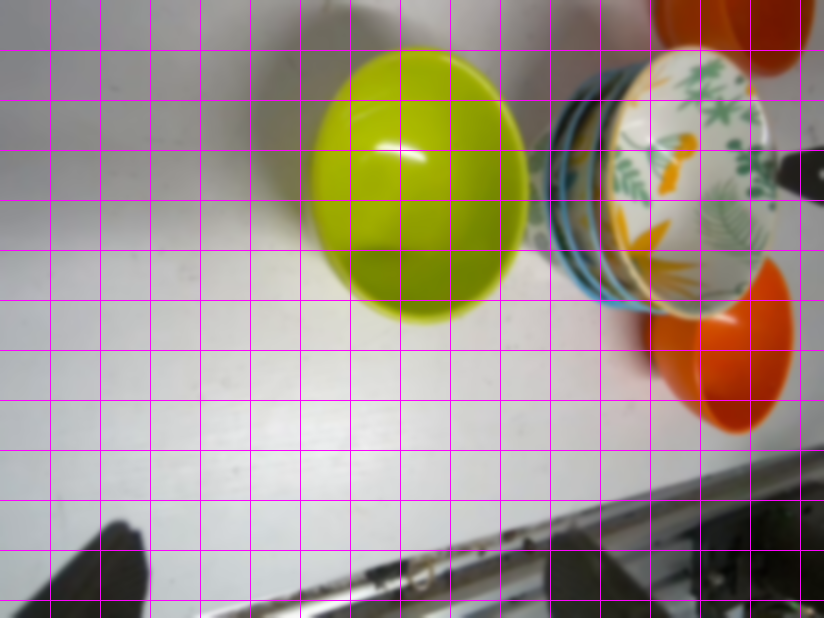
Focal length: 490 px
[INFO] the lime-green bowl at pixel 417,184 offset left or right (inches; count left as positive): -1.3
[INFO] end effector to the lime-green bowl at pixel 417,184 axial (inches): 7.3
